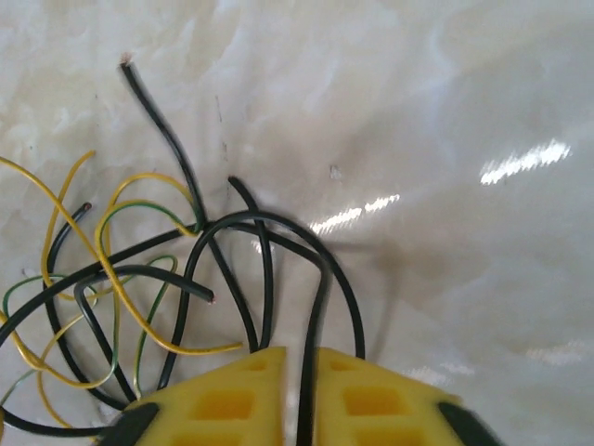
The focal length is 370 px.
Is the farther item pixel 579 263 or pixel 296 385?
pixel 296 385

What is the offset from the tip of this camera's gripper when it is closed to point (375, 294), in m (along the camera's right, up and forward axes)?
(0.025, 0.013, 0.027)

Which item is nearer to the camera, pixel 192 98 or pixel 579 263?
pixel 579 263

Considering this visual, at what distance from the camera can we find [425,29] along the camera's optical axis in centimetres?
10.6

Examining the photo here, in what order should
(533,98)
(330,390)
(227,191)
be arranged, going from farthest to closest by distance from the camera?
(227,191) → (533,98) → (330,390)

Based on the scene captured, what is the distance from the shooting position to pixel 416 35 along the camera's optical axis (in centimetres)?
10.7

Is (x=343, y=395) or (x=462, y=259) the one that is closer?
(x=343, y=395)

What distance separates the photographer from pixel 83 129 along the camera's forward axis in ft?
0.497

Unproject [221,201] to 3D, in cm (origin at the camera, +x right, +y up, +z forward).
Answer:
(-2.8, 0.9, 13.5)

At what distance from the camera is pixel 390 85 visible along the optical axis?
0.365ft

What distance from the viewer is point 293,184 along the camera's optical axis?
0.410 ft

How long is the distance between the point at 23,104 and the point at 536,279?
21.1 cm

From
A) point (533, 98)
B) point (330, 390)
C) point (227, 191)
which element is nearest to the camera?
point (330, 390)

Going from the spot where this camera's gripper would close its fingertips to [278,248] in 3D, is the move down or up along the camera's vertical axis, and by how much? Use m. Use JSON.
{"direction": "up", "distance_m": 0.028}

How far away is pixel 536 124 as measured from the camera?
0.100 meters

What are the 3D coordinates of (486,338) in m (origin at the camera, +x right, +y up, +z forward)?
(0.058, -0.034, 0.111)

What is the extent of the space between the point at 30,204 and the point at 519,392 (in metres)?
0.208

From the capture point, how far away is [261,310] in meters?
0.135

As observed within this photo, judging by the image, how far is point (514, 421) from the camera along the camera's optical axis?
0.111 m

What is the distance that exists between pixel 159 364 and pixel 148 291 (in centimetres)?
3.2

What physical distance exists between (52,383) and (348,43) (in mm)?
200

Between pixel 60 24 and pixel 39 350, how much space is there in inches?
5.87

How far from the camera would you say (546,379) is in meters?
0.107

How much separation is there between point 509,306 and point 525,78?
0.065 metres

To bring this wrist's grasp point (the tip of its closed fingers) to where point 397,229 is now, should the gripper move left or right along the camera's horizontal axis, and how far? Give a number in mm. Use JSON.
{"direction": "right", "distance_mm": 31}

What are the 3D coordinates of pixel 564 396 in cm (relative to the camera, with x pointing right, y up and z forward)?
(7.8, -5.0, 10.6)

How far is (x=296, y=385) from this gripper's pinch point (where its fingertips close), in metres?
0.046
